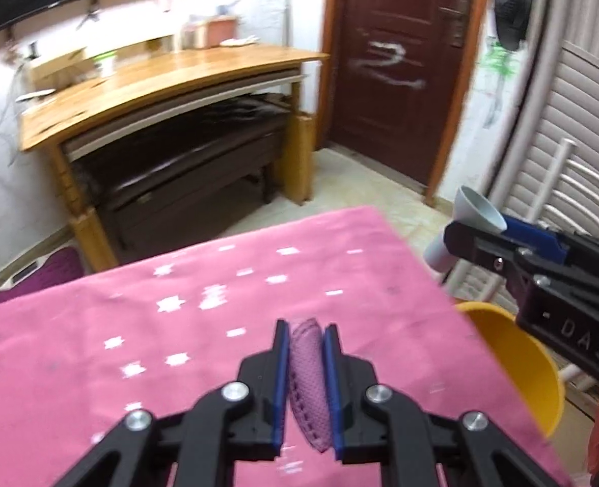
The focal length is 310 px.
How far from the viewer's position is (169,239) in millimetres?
1331

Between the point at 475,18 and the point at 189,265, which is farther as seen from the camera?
the point at 475,18

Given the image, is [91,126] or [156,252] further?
[156,252]

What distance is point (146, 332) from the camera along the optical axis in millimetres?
214

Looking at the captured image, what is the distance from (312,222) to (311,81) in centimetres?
177.5

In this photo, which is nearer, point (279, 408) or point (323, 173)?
point (279, 408)

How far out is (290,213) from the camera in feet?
5.003

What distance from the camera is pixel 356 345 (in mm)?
218

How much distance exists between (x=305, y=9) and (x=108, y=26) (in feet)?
3.737

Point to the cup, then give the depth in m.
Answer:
(468, 219), 0.139 m

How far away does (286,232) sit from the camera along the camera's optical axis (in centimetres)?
30.0

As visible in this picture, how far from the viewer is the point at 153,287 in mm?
245

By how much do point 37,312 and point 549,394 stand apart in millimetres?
614

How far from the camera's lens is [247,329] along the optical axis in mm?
224

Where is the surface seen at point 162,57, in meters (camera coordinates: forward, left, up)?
(1.148, 0.623, 0.851)

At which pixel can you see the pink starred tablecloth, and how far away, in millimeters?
(96, 372), 184 millimeters

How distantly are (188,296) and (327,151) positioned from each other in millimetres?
1915

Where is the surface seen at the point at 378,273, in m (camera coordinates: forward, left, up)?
(0.269, -0.069, -0.026)

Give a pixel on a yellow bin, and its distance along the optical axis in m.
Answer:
[519,361], 0.357 m

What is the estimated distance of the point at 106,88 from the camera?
812 millimetres
